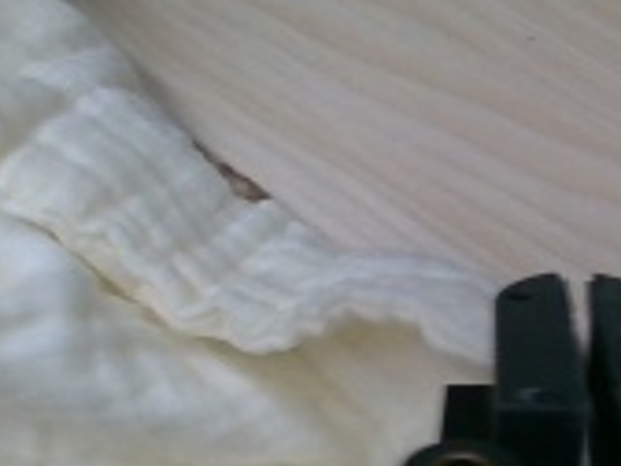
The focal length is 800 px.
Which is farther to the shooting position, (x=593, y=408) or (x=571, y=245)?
(x=571, y=245)

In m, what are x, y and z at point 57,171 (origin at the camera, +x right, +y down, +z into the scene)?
(-0.050, -0.012, 0.179)

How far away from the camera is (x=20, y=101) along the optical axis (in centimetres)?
19.1

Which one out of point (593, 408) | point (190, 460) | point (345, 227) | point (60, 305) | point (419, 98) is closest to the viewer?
point (593, 408)

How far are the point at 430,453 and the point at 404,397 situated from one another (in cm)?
8.0

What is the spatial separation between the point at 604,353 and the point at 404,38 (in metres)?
0.16

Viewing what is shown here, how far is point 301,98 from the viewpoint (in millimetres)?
214

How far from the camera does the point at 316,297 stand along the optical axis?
156 mm

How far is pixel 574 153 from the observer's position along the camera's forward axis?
19.4 cm

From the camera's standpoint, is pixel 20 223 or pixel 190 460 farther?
pixel 20 223

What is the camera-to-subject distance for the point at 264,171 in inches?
7.88

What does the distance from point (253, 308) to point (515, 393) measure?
3.47 inches

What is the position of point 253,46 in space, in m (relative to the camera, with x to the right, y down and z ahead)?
(-0.014, -0.050, 0.227)

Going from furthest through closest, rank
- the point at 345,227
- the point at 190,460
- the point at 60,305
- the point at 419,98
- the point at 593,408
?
the point at 419,98 > the point at 345,227 > the point at 60,305 > the point at 190,460 > the point at 593,408

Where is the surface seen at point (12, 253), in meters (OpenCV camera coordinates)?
(-0.056, 0.004, 0.171)

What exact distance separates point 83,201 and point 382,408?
0.07 m

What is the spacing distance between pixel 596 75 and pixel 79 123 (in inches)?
5.04

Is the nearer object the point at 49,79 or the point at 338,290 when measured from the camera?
the point at 338,290

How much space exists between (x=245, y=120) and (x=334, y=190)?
32mm

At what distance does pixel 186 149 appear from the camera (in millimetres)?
188

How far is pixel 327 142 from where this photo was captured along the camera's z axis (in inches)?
8.03

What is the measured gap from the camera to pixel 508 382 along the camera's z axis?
76mm

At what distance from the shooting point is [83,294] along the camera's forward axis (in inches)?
6.50
